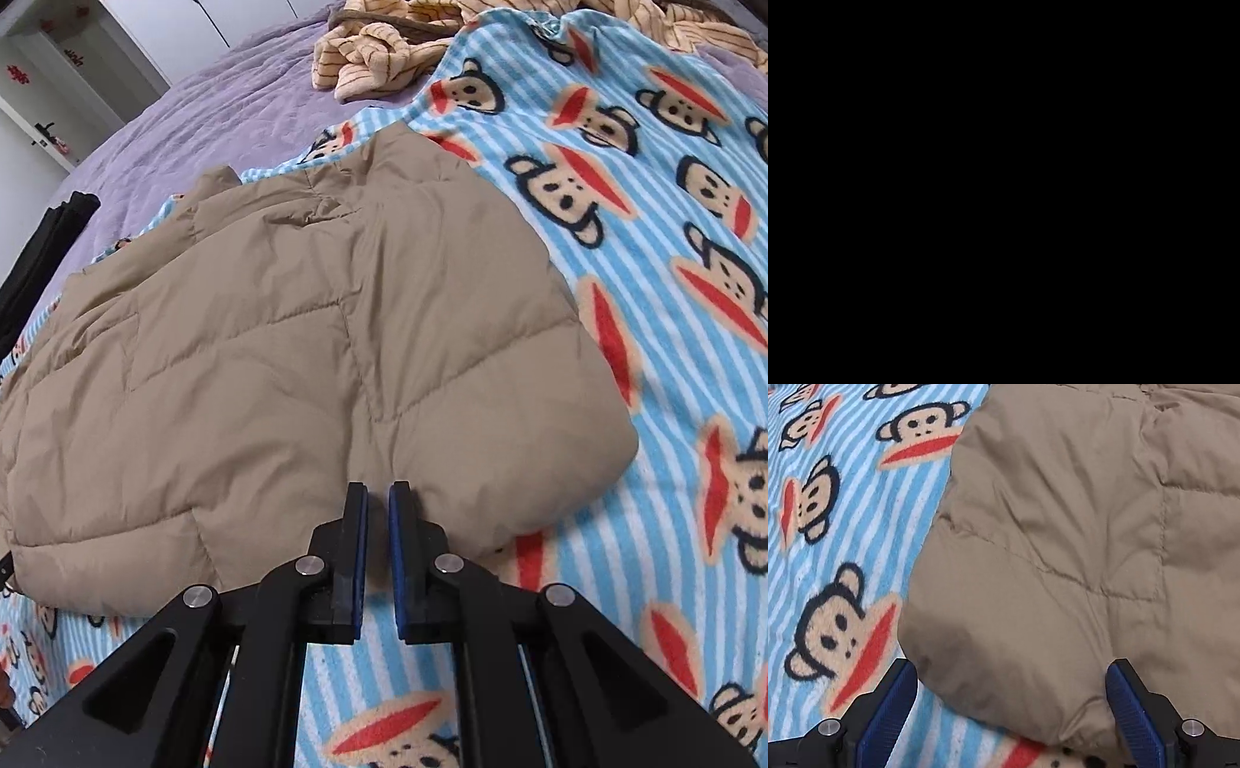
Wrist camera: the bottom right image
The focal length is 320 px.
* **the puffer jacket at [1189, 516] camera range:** 123 mm
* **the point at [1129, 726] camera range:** 84 mm
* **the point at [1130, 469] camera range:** 139 mm
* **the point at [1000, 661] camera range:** 116 mm
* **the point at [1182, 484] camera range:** 131 mm
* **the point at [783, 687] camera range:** 152 mm
